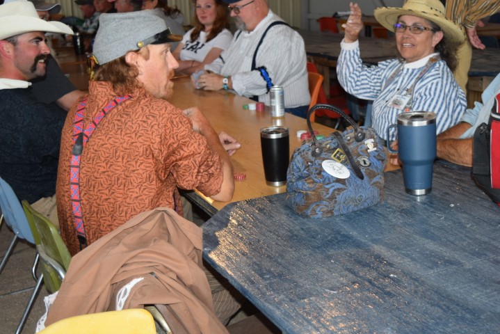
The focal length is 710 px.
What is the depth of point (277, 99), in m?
3.049
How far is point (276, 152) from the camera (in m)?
2.151
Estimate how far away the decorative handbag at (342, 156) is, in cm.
185.2
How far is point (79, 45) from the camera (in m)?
5.344
